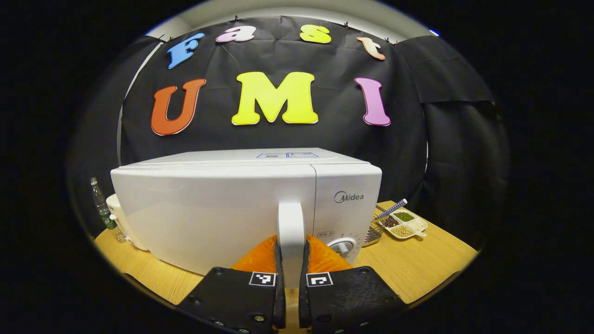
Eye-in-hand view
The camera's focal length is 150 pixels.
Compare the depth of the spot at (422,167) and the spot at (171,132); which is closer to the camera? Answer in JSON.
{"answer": "spot at (171,132)"}
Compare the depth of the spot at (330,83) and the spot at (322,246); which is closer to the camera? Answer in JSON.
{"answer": "spot at (322,246)"}
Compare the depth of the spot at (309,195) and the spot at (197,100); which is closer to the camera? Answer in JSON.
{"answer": "spot at (309,195)"}
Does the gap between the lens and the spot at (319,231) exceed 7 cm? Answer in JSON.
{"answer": true}
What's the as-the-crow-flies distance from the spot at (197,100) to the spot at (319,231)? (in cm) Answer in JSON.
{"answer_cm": 67.4}
